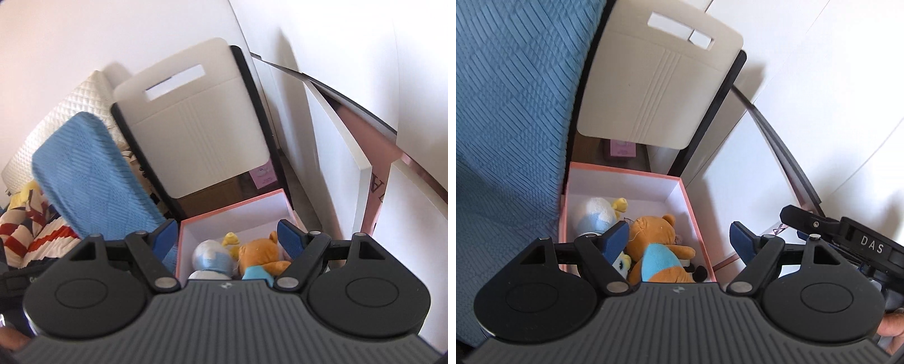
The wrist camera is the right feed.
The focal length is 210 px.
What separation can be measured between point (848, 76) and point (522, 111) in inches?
25.78

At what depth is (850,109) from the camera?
1.014 feet

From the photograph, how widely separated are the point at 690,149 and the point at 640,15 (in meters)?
0.422

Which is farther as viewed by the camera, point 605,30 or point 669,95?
point 669,95

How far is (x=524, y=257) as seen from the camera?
0.067 metres

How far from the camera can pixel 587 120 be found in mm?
422

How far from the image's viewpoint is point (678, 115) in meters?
0.510

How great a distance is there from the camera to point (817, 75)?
38.4 centimetres

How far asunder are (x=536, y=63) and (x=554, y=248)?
32.1 centimetres

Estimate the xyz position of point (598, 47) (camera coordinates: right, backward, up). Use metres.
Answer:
(-0.161, -0.320, 0.254)

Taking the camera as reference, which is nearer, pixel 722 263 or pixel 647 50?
pixel 647 50

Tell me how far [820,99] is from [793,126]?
3.90 inches

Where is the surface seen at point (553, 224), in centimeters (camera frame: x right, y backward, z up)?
(-32.0, -44.3, -10.9)

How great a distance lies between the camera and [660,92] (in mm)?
442

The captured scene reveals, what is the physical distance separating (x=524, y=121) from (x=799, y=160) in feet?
1.857

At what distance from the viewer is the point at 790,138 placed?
45.2 cm

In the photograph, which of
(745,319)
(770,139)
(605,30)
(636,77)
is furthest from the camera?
(770,139)

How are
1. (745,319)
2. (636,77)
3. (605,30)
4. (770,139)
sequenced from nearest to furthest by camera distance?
1. (745,319)
2. (605,30)
3. (636,77)
4. (770,139)

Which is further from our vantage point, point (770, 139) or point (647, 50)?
point (770, 139)

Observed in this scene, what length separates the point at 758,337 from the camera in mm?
39

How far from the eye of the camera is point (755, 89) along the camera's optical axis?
0.595 metres

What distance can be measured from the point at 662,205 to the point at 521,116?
1.477 ft

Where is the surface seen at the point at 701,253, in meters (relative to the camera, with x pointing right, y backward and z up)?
(0.046, -0.459, -0.168)
